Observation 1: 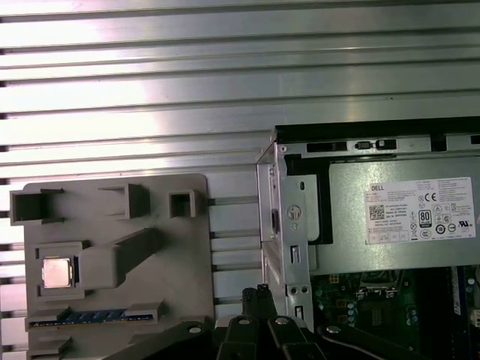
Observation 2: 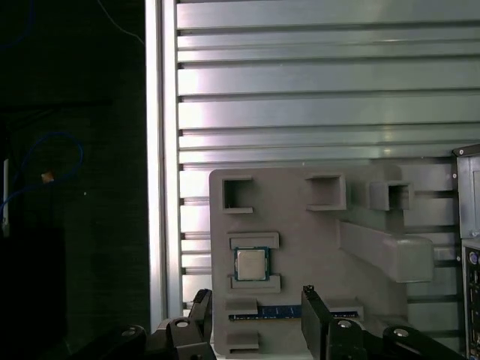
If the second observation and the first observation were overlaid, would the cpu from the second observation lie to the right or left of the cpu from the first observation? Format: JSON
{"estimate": "right"}
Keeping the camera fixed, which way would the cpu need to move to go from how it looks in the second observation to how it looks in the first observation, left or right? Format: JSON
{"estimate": "left"}
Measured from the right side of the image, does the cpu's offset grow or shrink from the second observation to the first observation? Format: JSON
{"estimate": "grow"}
